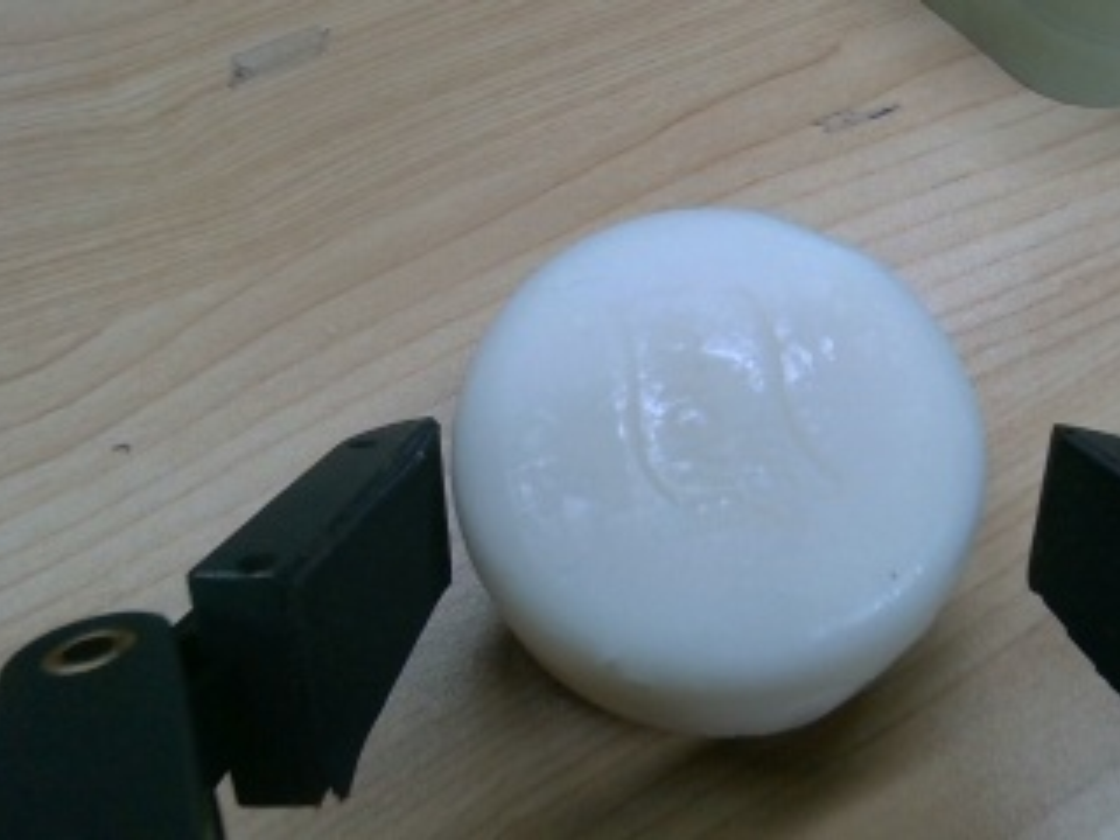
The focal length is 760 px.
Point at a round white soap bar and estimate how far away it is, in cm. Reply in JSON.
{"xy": [719, 442], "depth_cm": 8.5}
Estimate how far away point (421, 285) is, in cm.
13.9
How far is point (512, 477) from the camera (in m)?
0.085
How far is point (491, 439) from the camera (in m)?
0.087
